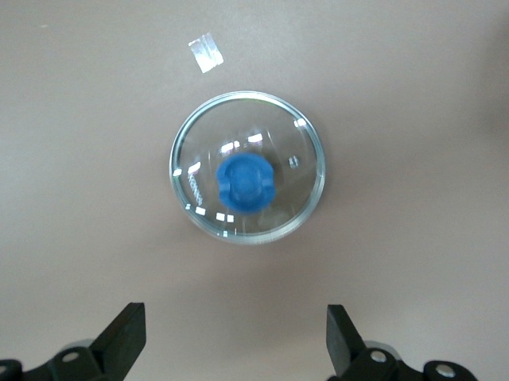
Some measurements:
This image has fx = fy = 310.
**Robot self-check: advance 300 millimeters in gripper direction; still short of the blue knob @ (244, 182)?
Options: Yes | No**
No

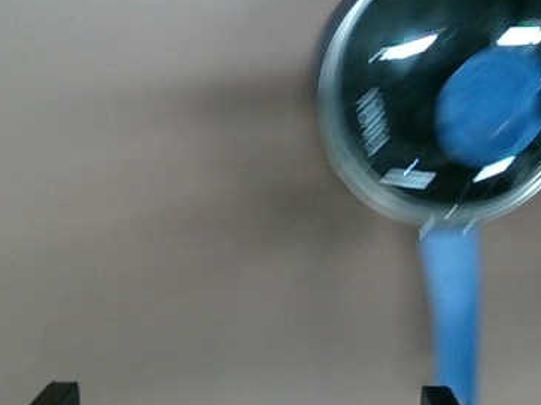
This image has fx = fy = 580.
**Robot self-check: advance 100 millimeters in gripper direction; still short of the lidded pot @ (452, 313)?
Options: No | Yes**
Yes

